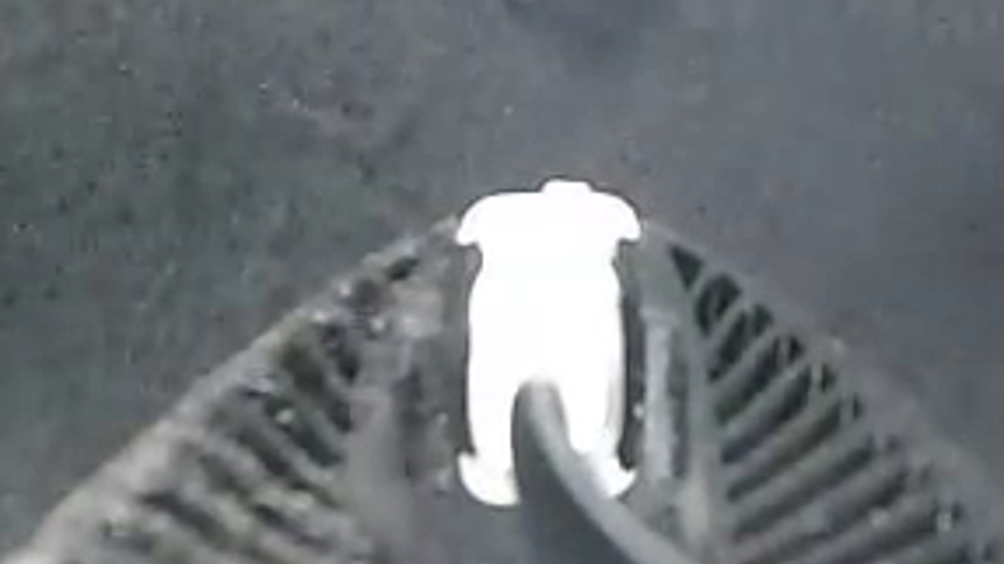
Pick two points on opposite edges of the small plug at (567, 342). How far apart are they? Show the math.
Real size ≈ 1.2 cm
Endpoints: (468, 344), (625, 341)
Apparent size = √((625 - 468)² + (344 - 341)²) = 157 px
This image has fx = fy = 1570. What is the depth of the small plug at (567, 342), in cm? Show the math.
Depth = focal length × real size / apparent size = 1570 × 1.2 / 157 = 12.0 cm
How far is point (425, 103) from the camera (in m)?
0.24
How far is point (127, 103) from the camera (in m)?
0.23
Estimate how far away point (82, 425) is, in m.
0.23
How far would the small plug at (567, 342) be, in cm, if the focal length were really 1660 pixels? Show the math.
Depth = focal length × real size / apparent size = 1660 × 1.2 / 157 = 12.7 cm
